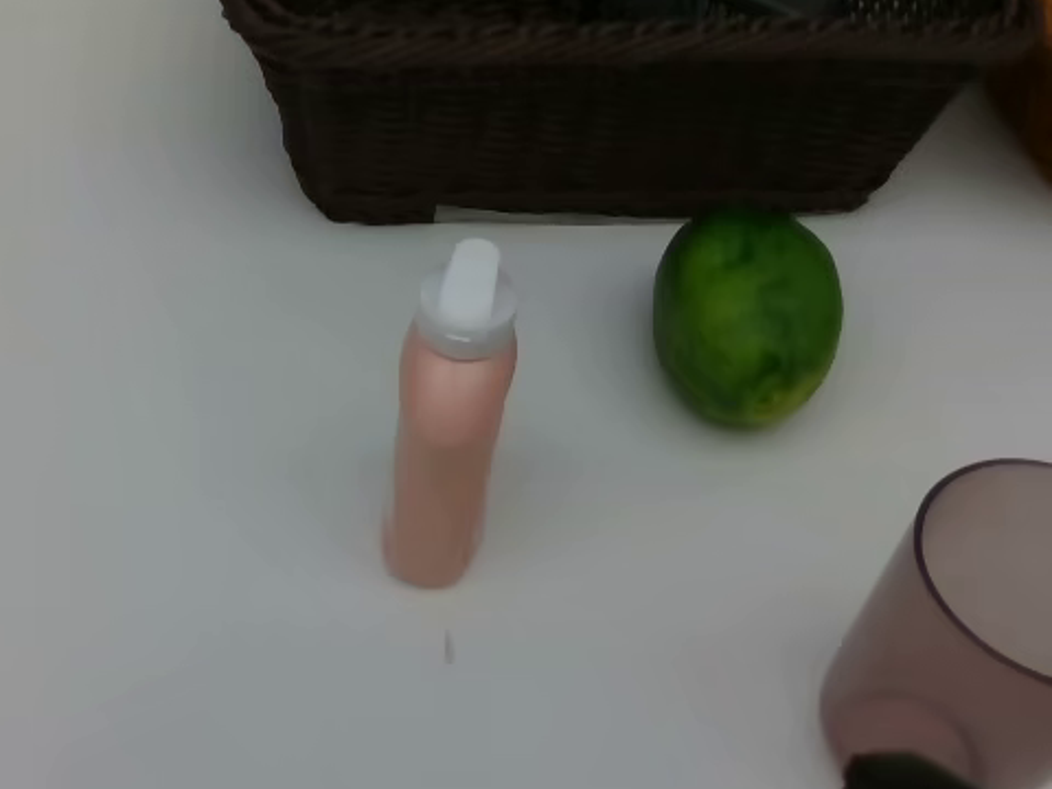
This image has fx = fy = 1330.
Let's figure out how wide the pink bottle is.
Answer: approx. 1.1 in
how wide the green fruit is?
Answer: approx. 2.4 in
